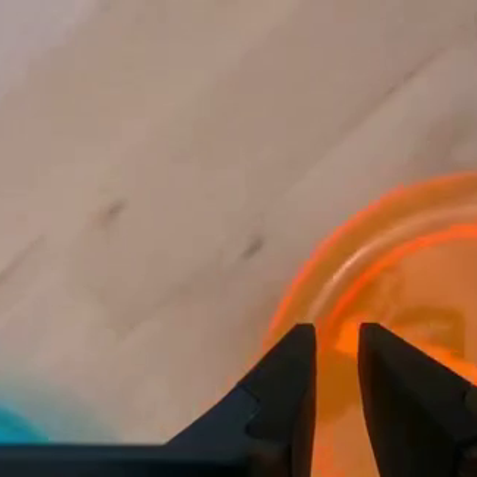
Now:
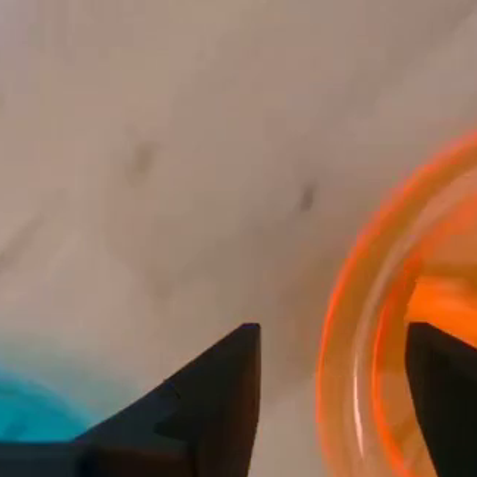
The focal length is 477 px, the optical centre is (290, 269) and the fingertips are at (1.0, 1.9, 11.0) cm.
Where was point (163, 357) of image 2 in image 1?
[126, 390]
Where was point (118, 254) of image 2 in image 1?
[86, 294]
